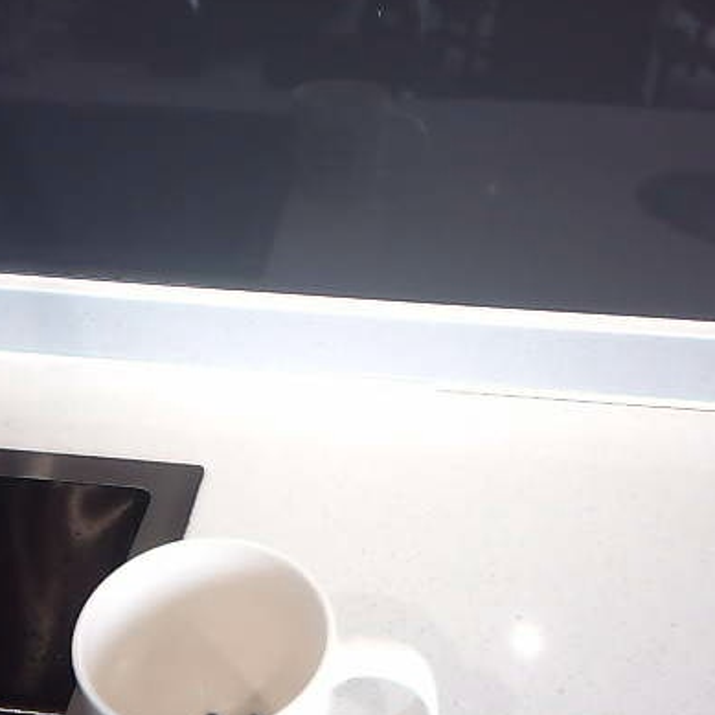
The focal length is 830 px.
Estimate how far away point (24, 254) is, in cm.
55.4
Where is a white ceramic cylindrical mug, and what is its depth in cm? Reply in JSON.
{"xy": [203, 627], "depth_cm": 31.7}
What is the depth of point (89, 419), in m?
0.523
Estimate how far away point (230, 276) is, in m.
0.551
